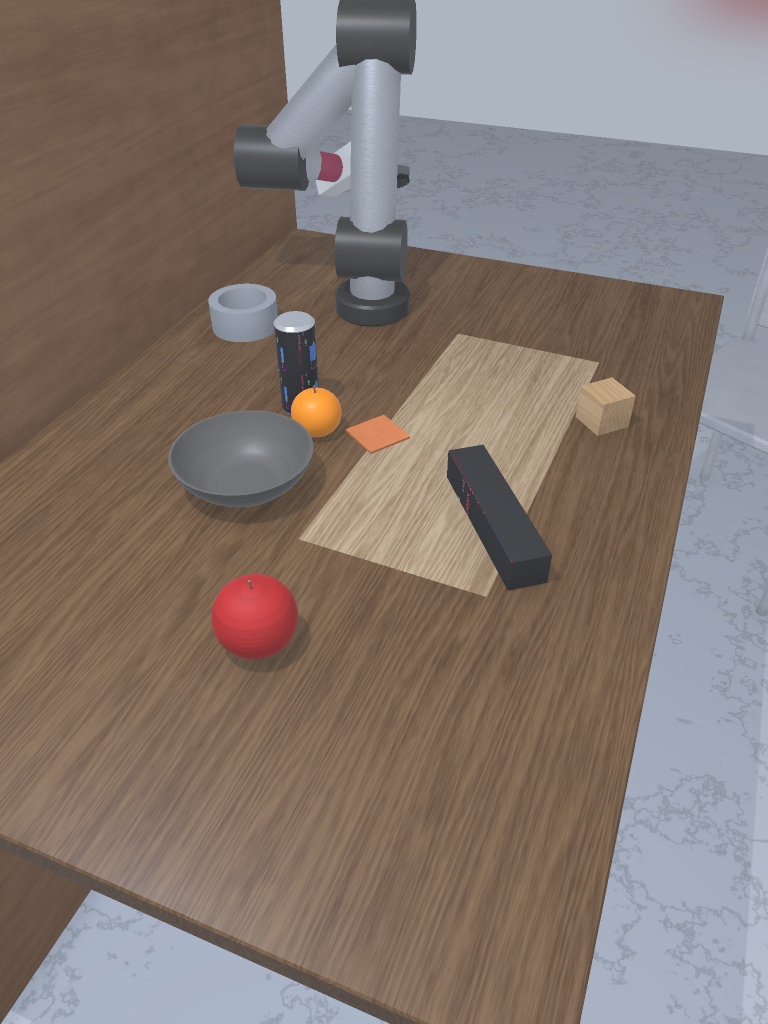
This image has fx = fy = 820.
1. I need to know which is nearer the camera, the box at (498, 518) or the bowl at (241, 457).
the box
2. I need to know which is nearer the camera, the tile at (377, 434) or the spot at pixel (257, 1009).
the tile at (377, 434)
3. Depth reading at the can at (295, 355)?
106.0 cm
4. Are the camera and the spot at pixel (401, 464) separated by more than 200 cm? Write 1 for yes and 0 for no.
0
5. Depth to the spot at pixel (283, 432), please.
103.8 cm
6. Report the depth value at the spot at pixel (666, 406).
114.1 cm
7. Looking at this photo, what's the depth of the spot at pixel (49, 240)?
103.5 cm
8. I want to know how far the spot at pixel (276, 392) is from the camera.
117.3 cm
